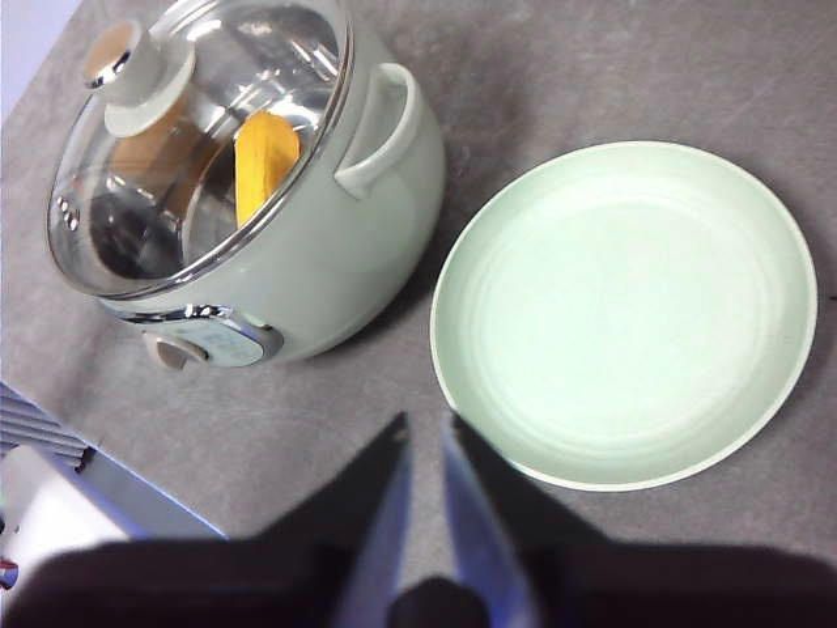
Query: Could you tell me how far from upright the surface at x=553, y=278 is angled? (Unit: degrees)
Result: 89°
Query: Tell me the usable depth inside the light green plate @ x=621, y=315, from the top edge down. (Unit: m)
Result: 0.02 metres
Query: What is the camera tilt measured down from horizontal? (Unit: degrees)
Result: 54°
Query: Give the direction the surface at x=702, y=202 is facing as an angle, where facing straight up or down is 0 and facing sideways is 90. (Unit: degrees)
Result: 34°
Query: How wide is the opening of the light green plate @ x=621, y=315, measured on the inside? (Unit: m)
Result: 0.19 metres
